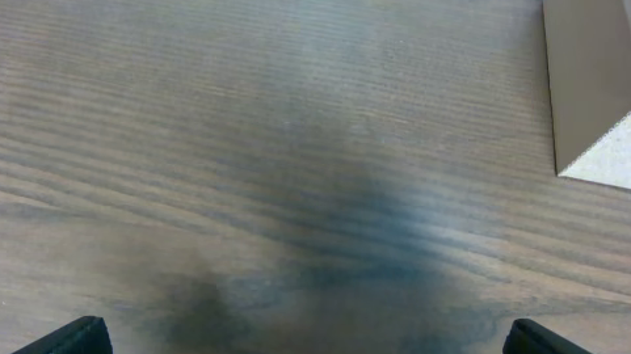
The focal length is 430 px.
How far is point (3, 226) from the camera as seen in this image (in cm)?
18.0

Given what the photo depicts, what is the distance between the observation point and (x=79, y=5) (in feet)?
0.81

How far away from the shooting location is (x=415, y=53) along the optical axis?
0.806ft

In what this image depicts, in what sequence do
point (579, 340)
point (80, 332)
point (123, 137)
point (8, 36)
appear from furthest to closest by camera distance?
point (8, 36) → point (123, 137) → point (579, 340) → point (80, 332)

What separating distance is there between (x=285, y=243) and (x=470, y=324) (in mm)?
84

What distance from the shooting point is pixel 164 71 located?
0.746 ft

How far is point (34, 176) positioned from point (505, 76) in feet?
0.81

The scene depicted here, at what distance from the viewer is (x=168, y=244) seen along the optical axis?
0.18 meters

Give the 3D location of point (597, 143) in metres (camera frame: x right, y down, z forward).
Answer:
(0.122, -0.014, 0.187)

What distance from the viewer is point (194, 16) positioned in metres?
0.25

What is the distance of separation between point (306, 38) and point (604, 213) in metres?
0.18

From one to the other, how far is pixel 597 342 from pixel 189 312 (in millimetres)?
166

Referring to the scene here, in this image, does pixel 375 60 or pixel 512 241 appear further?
pixel 375 60

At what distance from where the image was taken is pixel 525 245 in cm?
19.2

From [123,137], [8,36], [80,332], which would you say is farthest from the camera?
[8,36]

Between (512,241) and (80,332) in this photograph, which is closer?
(80,332)

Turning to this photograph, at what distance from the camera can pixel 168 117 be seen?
0.21 m

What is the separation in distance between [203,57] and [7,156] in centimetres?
10.8

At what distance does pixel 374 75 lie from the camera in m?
0.23

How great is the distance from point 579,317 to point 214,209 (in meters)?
0.16

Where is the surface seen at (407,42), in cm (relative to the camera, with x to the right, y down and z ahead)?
(5.3, -7.7, 24.9)

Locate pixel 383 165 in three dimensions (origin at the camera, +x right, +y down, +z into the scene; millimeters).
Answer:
(33, -5, 208)

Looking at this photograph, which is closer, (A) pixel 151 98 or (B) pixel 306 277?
(B) pixel 306 277
